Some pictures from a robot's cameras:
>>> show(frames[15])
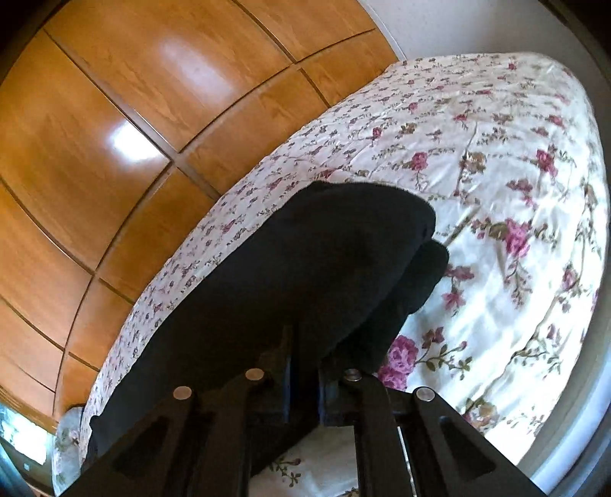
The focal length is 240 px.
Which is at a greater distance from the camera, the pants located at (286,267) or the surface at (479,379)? the pants located at (286,267)
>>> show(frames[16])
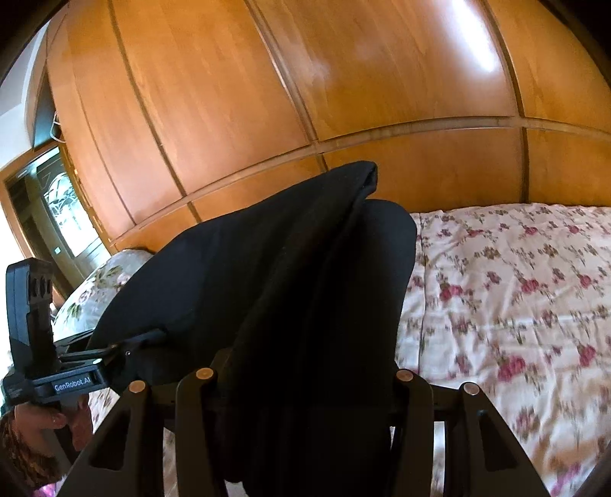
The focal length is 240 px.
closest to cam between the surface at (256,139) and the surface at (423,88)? the surface at (423,88)
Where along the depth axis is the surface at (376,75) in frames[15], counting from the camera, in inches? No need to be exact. about 21 in
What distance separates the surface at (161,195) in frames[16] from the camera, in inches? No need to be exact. about 23 in
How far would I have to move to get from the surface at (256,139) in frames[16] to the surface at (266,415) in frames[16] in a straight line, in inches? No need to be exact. about 18 in
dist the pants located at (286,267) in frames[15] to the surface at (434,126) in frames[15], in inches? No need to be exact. about 9 in
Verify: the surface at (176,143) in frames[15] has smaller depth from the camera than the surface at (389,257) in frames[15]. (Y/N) N
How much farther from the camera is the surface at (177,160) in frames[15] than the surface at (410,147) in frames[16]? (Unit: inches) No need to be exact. 5 in
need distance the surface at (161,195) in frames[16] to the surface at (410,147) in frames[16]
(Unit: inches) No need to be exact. about 26 in
